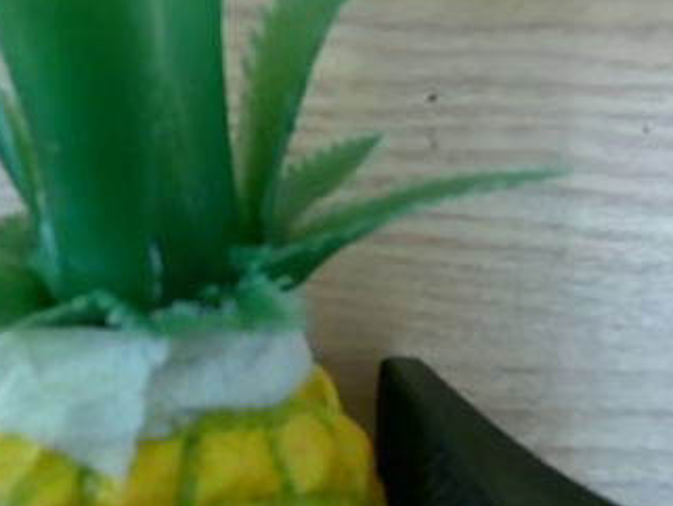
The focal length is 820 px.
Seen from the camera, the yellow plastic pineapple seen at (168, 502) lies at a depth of 8.3 centimeters.
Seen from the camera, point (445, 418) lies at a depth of 10.0 centimeters.
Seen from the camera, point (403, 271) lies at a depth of 14.9 centimeters.
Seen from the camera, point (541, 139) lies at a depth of 14.8 centimeters.
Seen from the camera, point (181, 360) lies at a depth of 8.9 centimeters.
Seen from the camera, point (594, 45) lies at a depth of 14.7 centimeters.
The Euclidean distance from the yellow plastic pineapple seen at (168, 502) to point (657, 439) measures 9.9 centimeters.
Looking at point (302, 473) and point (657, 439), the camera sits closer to point (302, 473).
